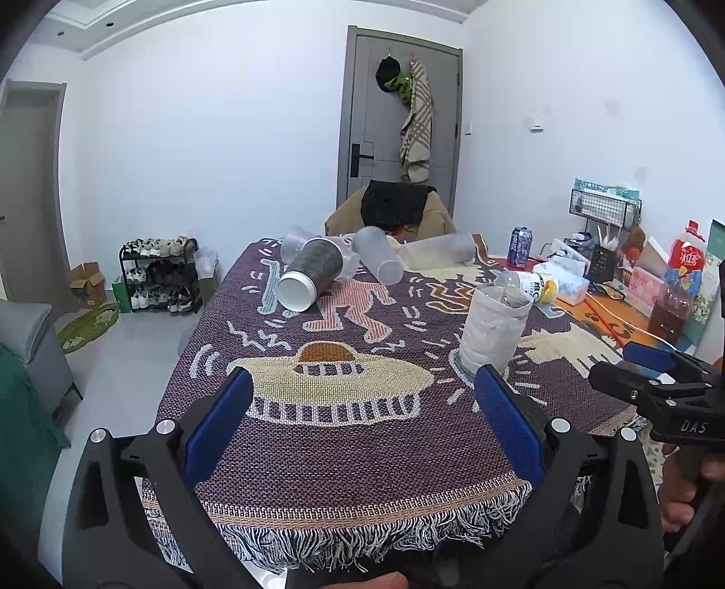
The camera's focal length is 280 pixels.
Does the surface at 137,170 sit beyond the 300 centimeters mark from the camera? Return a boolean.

false

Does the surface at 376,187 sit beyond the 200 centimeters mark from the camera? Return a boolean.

false

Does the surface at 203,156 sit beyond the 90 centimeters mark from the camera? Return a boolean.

true

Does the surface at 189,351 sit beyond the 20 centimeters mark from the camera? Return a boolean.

true

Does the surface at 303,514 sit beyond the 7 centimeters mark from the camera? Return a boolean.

true

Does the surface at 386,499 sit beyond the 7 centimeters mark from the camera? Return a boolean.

true

